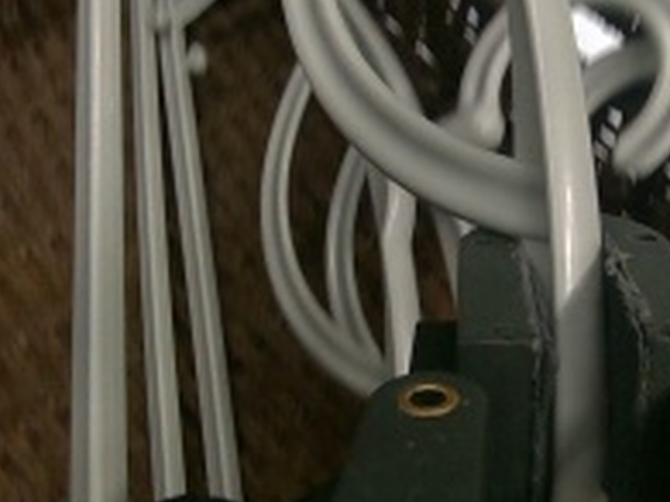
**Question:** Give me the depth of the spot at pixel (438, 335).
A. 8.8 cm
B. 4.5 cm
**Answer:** A

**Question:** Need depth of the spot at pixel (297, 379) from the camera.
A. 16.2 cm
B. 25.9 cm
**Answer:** B

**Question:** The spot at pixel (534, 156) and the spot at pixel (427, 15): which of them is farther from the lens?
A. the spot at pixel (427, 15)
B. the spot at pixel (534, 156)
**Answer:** A

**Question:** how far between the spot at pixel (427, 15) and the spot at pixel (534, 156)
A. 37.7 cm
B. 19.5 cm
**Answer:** B

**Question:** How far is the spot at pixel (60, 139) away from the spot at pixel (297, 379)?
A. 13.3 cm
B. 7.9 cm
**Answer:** A

